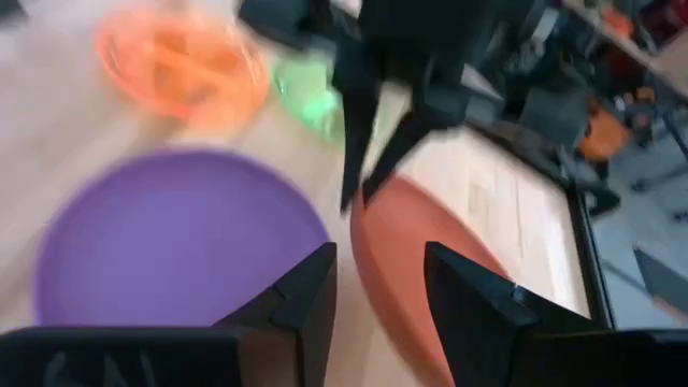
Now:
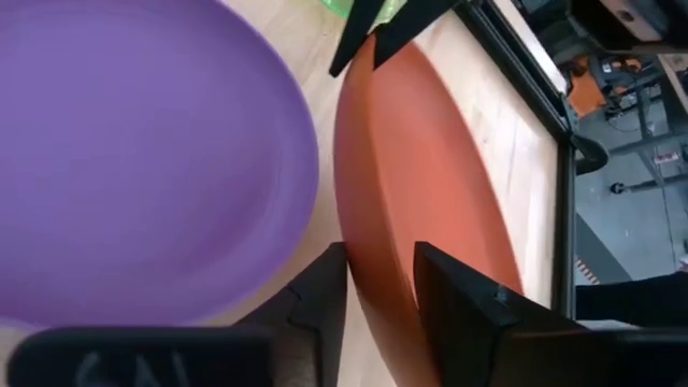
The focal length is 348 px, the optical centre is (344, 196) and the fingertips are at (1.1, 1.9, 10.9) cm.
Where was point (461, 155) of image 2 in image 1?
[455, 236]
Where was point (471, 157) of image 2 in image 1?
[464, 235]
